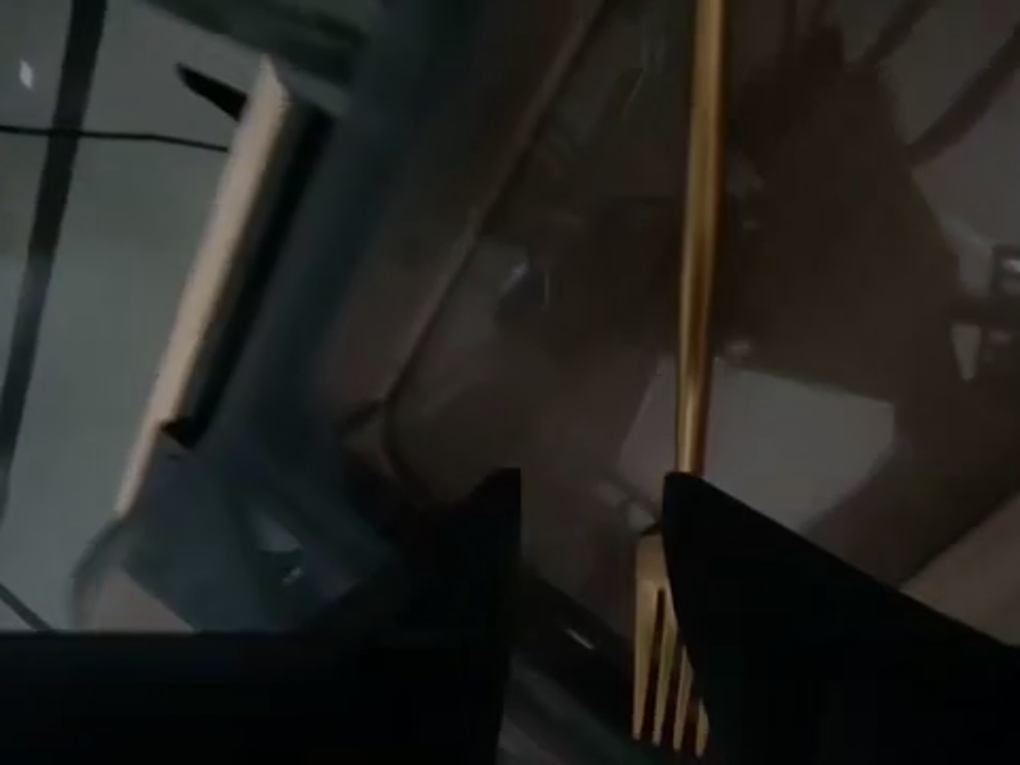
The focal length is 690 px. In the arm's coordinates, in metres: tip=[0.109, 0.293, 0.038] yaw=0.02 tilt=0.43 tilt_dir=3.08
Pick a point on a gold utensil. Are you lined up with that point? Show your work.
Gold utensil: pixel (695, 328)
Going straight down, the gripper lands at: (675, 419)
Gap right in the image ≈ 0.003 m
Gap up in the image ≈ 0.021 m
Image right, in the arm's axes = (cos(yaw), sin(yaw)) = (cos(0.02), sin(0.02)) = (1.000, 0.020)
Image up, in the arm's axes = (-sin(yaw), cos(yaw)) = (-0.020, 1.000)
Move = gap right × image right + gap up × image up = 0.003 × (1.000, 0.020) + 0.021 × (-0.020, 1.000) = (0.003, 0.021) m
Target = tip + move = (0.109, 0.293) + (0.003, 0.021) = (0.112, 0.314) m
Distance to move = √(0.003² + 0.021²) = 0.021 m
Lined up (within 0.02 m)? 0.021 ≥ 0.02, so no
